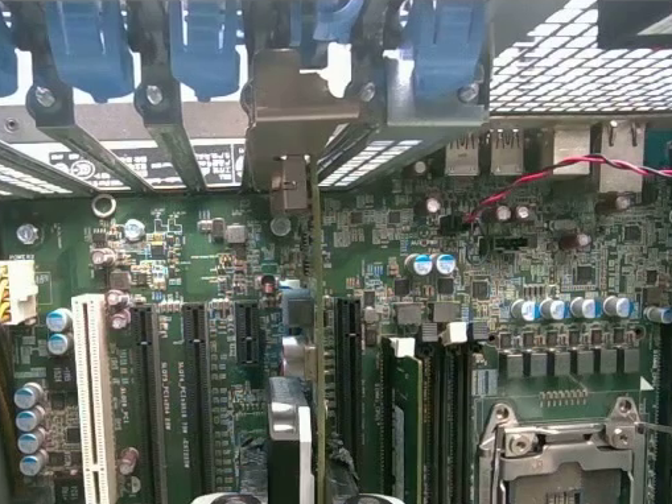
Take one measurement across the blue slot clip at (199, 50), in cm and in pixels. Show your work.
True size ≈ 1.1 cm
Edge pixels: (170, 50), (235, 50)
Size in pixels = 235 − 170 = 65 px
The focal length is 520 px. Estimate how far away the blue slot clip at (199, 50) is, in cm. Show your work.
Distance from the camera = focal length × true size ÷ size in pixels = 520 × 1.1 ÷ 65 = 8.8 cm
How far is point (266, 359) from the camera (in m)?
0.212
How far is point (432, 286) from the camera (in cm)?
21.4
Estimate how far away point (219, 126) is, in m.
0.204
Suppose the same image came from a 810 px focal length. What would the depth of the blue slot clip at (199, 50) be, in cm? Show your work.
Distance from the camera = focal length × true size ÷ size in pixels = 810 × 1.1 ÷ 65 = 13.7 cm
